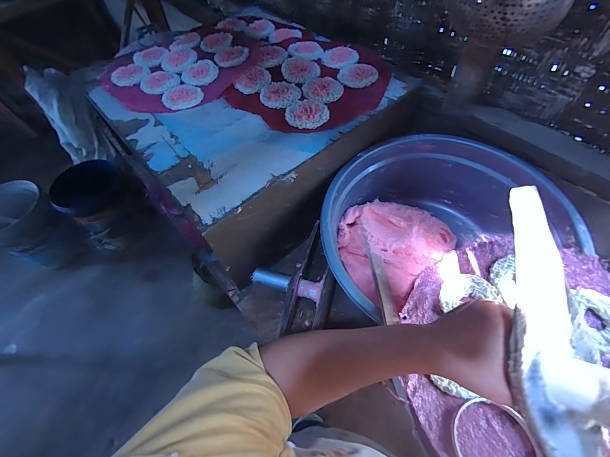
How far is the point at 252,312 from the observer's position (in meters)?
0.599

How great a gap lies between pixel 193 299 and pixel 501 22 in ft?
4.840

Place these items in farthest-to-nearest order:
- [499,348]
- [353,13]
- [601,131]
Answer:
[353,13]
[601,131]
[499,348]

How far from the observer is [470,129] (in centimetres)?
70.5

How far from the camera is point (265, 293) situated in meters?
0.601

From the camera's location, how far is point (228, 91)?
23.75 inches

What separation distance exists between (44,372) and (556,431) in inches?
74.94

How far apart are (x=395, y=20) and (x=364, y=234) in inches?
23.65

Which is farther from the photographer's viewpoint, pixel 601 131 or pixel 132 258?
pixel 132 258

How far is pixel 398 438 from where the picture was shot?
482 millimetres

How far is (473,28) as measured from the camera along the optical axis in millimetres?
475

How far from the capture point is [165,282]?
1.489 metres

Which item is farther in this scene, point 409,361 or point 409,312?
point 409,312

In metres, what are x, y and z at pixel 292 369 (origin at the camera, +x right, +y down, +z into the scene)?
(-0.012, 0.137, 0.289)

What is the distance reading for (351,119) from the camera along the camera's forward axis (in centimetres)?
53.7

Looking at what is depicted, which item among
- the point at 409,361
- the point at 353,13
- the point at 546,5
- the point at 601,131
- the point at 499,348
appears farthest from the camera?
the point at 353,13

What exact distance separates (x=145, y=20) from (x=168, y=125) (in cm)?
128.2

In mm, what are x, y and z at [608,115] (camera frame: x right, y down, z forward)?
(584, -218, 556)

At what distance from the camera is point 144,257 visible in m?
1.535

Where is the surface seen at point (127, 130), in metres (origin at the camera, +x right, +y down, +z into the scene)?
(-0.333, -0.184, 0.552)

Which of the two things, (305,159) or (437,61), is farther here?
(437,61)

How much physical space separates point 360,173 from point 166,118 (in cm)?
39.8

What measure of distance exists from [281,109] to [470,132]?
473mm
